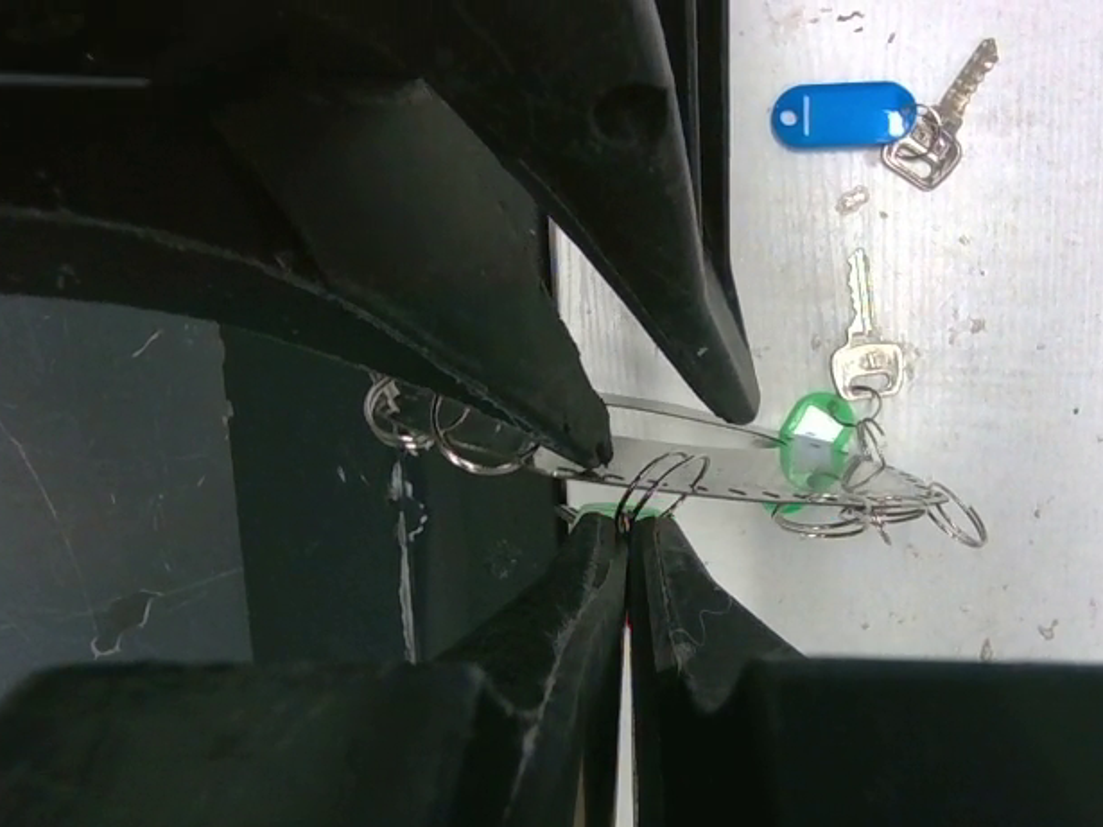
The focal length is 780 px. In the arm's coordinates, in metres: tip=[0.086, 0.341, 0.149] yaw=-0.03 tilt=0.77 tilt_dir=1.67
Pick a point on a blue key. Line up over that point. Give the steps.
Blue key: at (829, 115)
Spot straight below the gripper: (680, 435)
Offset right in the image ≈ 0.052 m
Offset up in the image ≈ 0.114 m
Image right, in the arm's axes = (cos(yaw), sin(yaw)) = (cos(-0.03), sin(-0.03)) = (1.000, -0.030)
Image up, in the arm's axes = (-sin(yaw), cos(yaw)) = (0.030, 1.000)
Move = offset right × image right + offset up × image up = 0.052 × (1.000, -0.030) + 0.114 × (0.030, 1.000) = (0.055, 0.112) m
Target = tip + move = (0.086, 0.341) + (0.055, 0.112) = (0.141, 0.453) m
Distance to move = √(0.055² + 0.112²) = 0.125 m
Lined up to begin with (within 0.02 m)? 0.125 ≥ 0.02, so no
